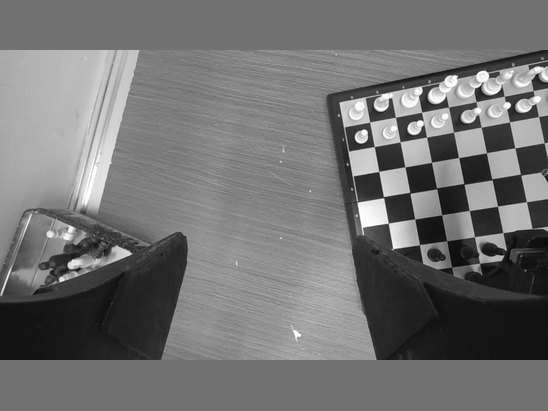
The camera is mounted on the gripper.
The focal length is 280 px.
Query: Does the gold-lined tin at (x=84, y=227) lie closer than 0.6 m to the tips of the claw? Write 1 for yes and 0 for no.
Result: 1
